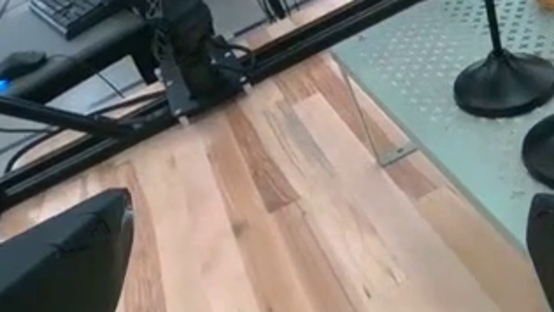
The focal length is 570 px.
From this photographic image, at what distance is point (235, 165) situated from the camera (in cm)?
71.3

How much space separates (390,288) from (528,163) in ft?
0.67

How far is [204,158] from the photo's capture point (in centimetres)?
75.4

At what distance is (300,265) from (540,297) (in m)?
0.21

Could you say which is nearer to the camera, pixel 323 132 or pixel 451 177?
pixel 451 177

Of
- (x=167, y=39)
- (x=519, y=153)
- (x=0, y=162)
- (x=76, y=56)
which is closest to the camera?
(x=519, y=153)

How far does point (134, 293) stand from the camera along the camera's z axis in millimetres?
605

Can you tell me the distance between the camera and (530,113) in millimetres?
366

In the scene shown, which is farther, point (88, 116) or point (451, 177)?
point (88, 116)

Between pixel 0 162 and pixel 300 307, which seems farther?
pixel 0 162

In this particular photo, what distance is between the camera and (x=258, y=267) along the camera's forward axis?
56.7 cm

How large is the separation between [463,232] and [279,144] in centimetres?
27.7

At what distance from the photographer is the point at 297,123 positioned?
28.92 inches

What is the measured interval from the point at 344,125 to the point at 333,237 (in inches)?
7.04

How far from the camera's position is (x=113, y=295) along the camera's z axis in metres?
0.10

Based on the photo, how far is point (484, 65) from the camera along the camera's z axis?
386 millimetres

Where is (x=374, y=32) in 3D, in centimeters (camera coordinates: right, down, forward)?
(9.1, -11.5, 52.4)

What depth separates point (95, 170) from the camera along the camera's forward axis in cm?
83.6

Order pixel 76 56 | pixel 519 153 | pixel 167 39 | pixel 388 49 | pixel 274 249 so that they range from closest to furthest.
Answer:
pixel 519 153 → pixel 388 49 → pixel 274 249 → pixel 167 39 → pixel 76 56

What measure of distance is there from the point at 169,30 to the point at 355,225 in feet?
1.28

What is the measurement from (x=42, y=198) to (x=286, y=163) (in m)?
0.38

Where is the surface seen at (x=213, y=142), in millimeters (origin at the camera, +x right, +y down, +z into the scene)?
(-87, -19, 778)

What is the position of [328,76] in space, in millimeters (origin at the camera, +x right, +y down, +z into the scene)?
(73, -113, 796)
